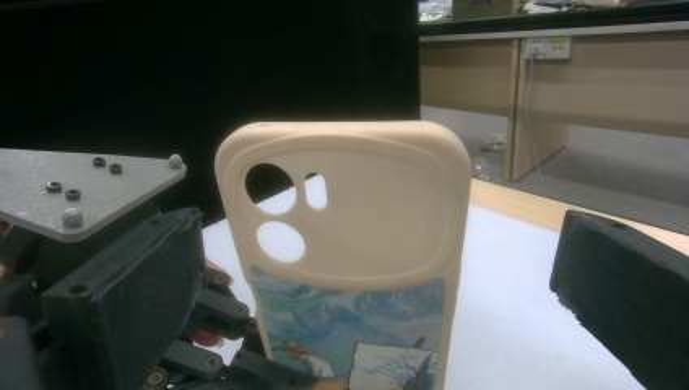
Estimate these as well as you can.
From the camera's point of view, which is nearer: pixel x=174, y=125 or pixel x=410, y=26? Pixel x=174, y=125
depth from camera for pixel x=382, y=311 About 0.13 m
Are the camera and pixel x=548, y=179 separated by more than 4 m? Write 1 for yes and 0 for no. 0
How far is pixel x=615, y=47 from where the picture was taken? About 1.26 m
